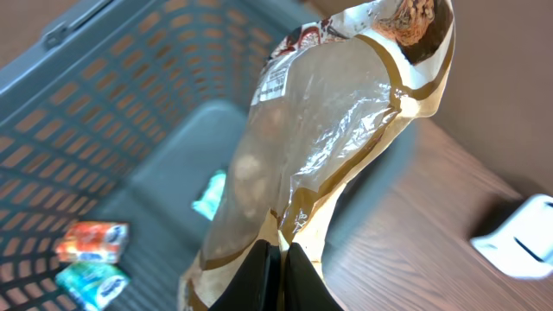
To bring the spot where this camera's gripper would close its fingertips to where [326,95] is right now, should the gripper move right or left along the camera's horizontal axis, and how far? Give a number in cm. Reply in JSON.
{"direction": "right", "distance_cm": 1.8}

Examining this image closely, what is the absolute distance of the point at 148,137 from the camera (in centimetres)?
42.1

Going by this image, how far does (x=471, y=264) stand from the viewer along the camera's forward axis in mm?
497

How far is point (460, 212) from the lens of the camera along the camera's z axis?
520mm

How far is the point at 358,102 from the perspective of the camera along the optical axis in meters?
0.09

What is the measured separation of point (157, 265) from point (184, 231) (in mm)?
61

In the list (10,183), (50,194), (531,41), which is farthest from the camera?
(531,41)

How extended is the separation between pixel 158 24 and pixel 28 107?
0.14 meters

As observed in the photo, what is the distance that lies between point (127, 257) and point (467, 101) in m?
0.62

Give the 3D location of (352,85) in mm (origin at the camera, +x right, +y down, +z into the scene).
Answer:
(25, -24, 94)

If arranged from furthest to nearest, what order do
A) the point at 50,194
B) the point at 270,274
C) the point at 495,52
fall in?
the point at 495,52 > the point at 50,194 > the point at 270,274

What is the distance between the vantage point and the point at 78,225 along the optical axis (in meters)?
0.40

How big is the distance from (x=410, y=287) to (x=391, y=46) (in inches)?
19.65

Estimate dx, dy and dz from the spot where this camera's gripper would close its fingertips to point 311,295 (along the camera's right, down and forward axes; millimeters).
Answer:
(8, -4, -35)

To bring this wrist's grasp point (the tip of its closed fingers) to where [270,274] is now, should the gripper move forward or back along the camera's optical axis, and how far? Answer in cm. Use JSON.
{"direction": "back", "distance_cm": 2.1}

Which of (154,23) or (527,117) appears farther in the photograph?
(527,117)

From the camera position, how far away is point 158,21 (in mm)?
293

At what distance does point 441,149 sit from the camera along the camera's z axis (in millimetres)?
549

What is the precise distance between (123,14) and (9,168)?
7.22 inches

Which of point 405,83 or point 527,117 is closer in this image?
point 405,83

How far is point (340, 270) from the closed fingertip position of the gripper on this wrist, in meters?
0.42

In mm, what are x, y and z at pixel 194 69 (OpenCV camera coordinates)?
(-117, -123, 395)

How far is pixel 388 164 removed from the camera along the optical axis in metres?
0.23

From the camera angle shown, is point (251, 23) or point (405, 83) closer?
point (405, 83)

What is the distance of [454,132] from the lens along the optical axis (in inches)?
21.89

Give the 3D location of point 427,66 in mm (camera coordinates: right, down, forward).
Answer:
(49, -30, 92)

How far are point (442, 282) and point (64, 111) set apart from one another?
1.973ft
